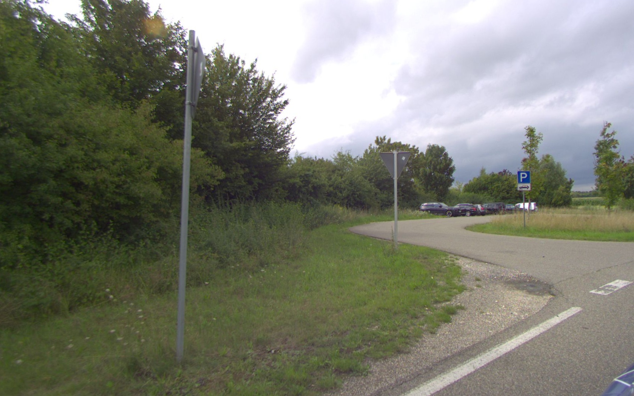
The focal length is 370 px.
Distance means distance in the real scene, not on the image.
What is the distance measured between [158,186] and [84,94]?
3045mm

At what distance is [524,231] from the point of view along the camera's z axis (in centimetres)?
1719

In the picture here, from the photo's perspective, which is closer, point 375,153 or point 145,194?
point 145,194

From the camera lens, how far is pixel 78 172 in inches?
252

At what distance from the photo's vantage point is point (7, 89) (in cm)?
683

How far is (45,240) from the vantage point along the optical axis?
6.51m

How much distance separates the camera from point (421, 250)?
1037 cm

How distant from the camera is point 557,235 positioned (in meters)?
15.2

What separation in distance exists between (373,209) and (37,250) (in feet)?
86.8

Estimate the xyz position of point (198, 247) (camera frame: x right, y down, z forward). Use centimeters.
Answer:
(-265, 107, 847)

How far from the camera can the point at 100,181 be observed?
23.2 feet

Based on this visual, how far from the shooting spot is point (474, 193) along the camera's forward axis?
2777 inches

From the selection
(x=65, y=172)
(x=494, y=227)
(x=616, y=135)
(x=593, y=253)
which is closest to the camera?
(x=65, y=172)

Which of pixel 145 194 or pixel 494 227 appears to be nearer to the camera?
pixel 145 194

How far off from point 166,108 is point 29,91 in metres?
7.07

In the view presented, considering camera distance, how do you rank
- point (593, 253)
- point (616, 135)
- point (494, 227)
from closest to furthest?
point (593, 253)
point (494, 227)
point (616, 135)

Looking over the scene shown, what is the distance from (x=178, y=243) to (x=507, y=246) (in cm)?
932

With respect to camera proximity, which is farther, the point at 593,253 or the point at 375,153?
the point at 375,153

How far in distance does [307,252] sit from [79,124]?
21.3 feet

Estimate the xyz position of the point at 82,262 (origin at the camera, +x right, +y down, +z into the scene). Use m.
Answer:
(-3.52, 0.93, 5.70)

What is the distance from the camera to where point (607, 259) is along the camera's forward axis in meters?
8.51

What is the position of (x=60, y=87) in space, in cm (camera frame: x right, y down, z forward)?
(-488, -203, 723)

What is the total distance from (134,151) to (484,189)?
7254 cm
